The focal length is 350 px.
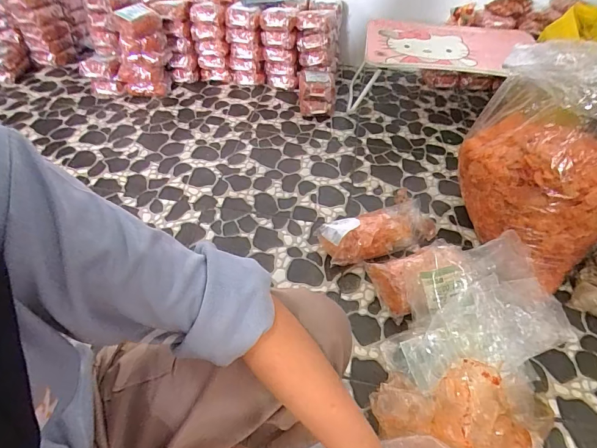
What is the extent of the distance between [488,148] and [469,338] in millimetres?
436

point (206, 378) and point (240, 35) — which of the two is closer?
point (206, 378)

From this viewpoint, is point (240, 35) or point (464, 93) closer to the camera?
point (240, 35)

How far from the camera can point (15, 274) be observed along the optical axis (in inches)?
7.37

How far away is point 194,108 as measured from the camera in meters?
1.199

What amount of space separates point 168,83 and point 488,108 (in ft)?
3.275

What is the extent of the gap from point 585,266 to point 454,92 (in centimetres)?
81.8

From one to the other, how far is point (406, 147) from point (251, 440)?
986 mm

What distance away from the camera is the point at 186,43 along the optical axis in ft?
3.809

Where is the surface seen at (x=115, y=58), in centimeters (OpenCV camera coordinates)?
(-61.0, -54.9, 116.5)

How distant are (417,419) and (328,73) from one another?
106.6 centimetres

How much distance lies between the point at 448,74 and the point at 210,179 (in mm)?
971

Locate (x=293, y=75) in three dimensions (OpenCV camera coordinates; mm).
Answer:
(-16, -527, 1248)

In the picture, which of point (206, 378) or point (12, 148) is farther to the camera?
point (206, 378)

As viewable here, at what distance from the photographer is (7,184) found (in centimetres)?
17.9

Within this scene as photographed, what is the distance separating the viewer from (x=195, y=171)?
3.362 feet

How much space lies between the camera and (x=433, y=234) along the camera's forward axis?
92.9cm

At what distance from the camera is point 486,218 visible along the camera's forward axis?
842 millimetres

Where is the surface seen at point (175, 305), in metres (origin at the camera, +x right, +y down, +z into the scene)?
(-0.092, 0.061, 0.263)

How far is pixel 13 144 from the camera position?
186mm

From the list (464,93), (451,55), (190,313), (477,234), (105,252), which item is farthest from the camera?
(464,93)

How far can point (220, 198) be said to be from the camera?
3.191 ft

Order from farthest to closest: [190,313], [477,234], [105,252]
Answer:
[477,234] → [190,313] → [105,252]
